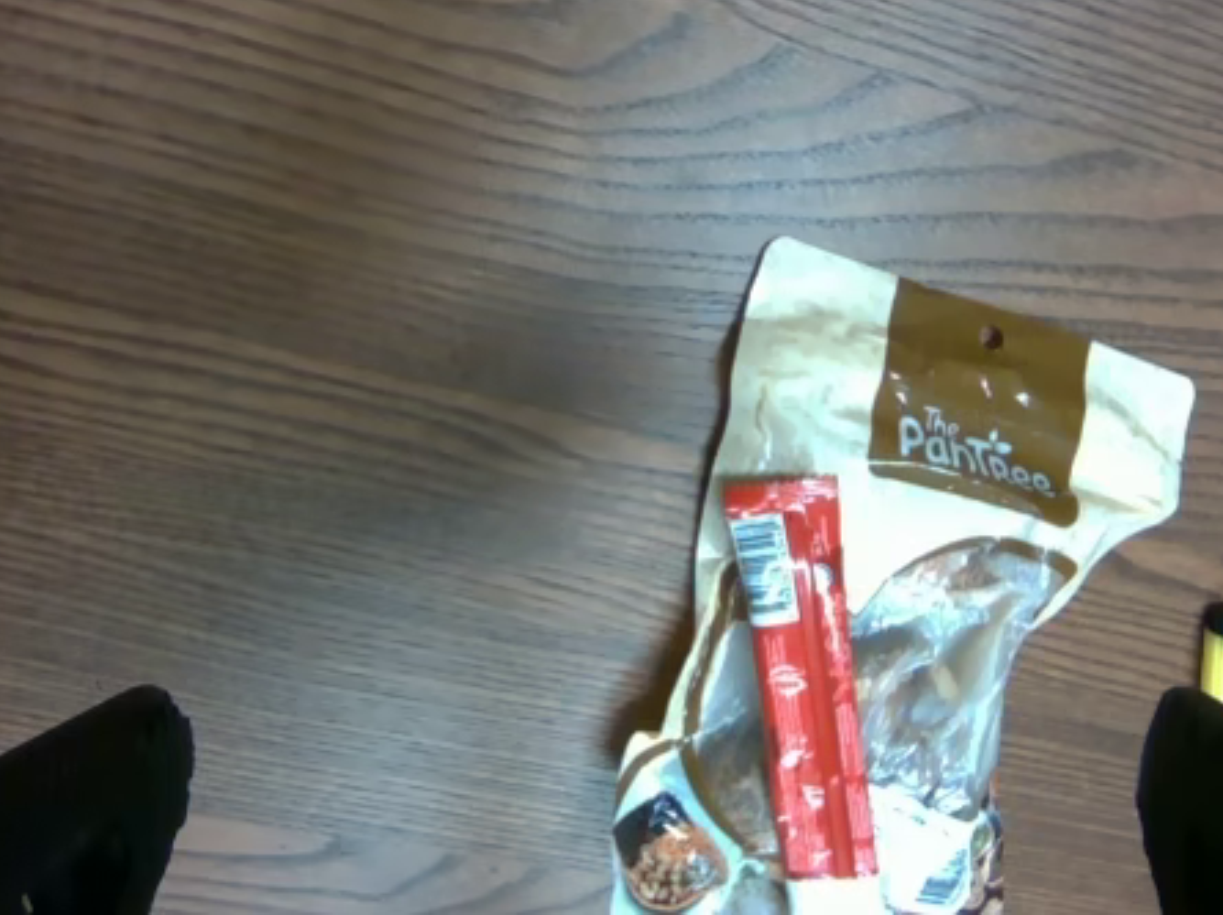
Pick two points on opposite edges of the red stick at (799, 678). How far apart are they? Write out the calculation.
True span ≈ 2.7 cm
Opposite edges: (764, 682), (854, 672)
Span in the image = √((854 − 764)² + (682 − 672)²) = 91 px
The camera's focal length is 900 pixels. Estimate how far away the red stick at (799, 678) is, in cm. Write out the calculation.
Depth = focal length × true span / span in the image = 900 × 2.7 / 91 = 26.7 cm
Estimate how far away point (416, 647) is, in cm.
28.8
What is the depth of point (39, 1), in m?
0.23
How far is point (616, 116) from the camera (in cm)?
25.7
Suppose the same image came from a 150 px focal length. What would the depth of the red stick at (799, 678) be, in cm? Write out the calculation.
Depth = focal length × true span / span in the image = 150 × 2.7 / 91 = 4.5 cm
